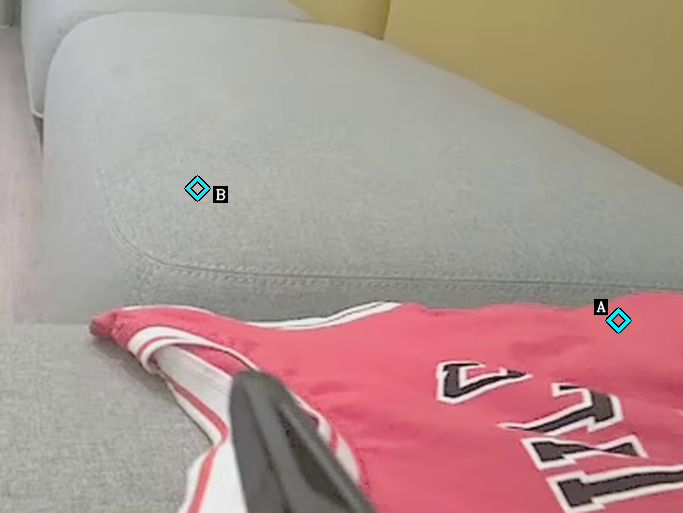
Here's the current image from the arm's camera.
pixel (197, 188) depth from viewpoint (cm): 66
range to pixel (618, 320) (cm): 42
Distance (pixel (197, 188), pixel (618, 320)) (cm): 34
